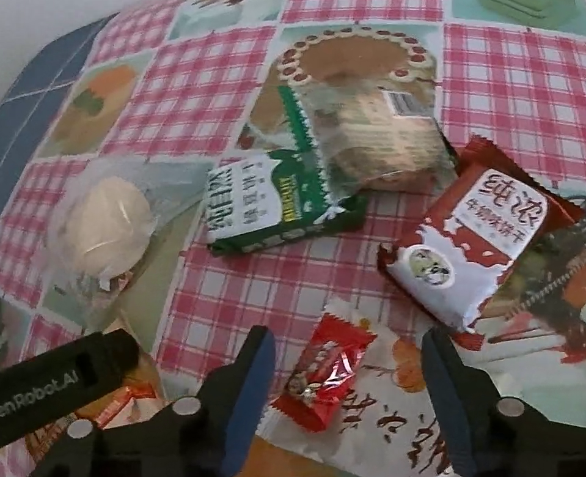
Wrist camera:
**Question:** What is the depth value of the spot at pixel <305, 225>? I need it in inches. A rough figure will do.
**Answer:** 6

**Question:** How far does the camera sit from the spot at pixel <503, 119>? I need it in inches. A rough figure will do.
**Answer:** 7

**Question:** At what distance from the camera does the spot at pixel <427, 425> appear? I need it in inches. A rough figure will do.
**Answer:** 5

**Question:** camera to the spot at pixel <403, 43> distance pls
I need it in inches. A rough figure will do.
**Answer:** 9

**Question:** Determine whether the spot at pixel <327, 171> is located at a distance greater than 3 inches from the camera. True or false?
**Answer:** true

